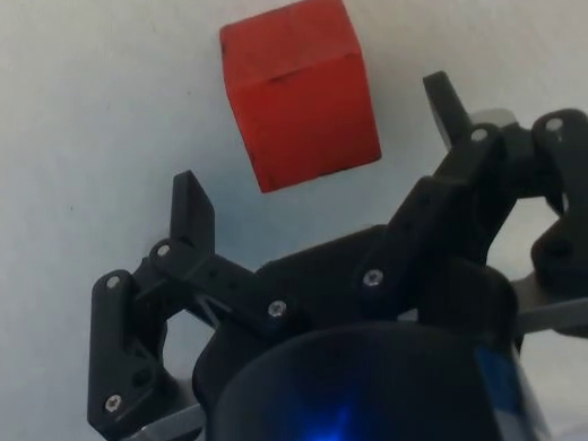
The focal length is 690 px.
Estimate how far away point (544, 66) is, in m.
0.301
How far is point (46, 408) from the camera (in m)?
0.437
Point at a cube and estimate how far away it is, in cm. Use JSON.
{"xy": [300, 77], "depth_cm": 24.0}
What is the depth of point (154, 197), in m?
0.332
